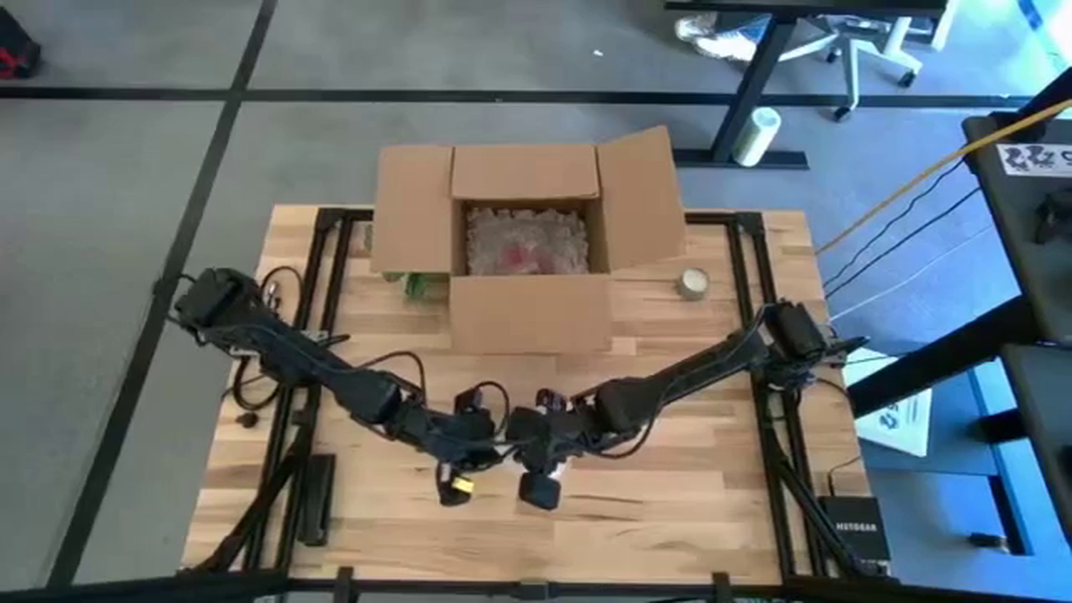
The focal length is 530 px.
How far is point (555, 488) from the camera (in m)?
0.792
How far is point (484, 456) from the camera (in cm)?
84.9
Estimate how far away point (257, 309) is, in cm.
66.6
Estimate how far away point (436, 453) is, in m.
0.701
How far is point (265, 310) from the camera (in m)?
0.669
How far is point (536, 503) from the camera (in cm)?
77.3
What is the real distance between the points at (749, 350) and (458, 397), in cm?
46.6
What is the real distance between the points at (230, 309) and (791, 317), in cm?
73.6
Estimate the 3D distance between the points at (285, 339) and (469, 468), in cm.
33.5
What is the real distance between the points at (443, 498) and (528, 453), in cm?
17.2
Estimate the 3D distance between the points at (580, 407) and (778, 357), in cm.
25.8
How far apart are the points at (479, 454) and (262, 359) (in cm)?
40.2
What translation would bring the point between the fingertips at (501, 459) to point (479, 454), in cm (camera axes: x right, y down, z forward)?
-3.0, -2.7, -6.3
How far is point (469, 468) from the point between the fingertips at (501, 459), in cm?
7.8
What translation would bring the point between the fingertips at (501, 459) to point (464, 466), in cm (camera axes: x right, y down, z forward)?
-5.2, -1.0, -7.0
